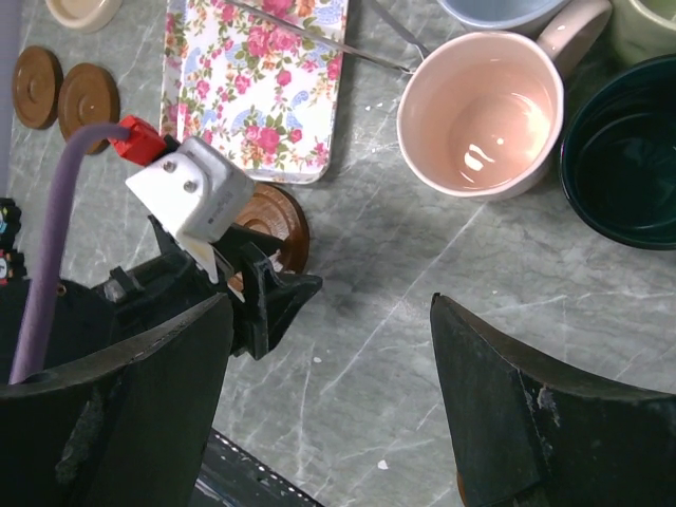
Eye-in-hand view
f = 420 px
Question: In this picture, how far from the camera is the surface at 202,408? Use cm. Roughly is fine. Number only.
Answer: 12

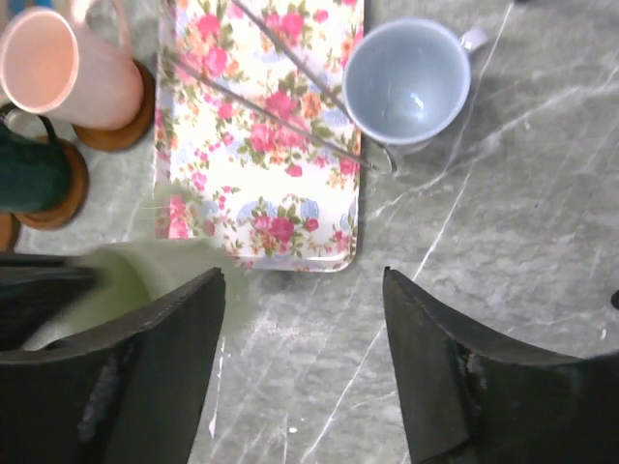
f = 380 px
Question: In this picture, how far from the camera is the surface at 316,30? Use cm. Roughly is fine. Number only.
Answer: 37

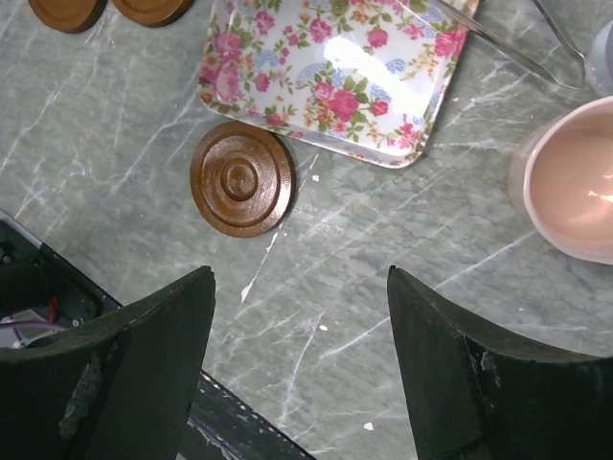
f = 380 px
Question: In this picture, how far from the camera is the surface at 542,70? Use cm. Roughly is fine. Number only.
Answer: 27

